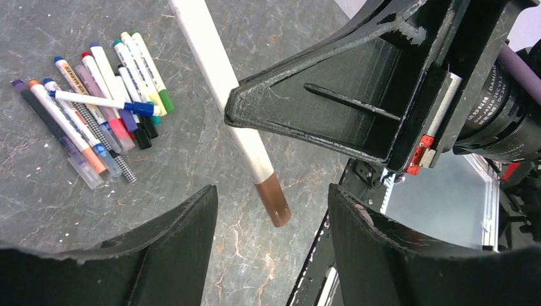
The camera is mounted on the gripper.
To line up with the white pen near <38, 89>, the gripper must shift left.
The white pen near <38, 89> lies ahead of the gripper tips, along the gripper axis, by 17 cm.
Straight-line range from the fingertips to the brown cap near <269, 188>: 1 cm.
